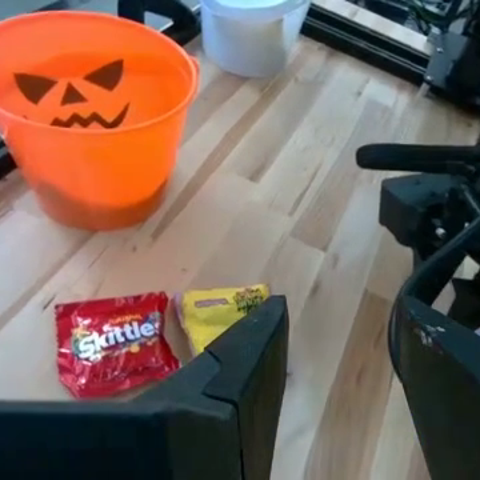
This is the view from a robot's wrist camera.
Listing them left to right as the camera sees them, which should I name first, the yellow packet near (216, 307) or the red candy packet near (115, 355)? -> the red candy packet
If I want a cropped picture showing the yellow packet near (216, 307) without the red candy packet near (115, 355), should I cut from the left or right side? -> left
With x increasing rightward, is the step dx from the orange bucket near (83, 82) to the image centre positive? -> yes
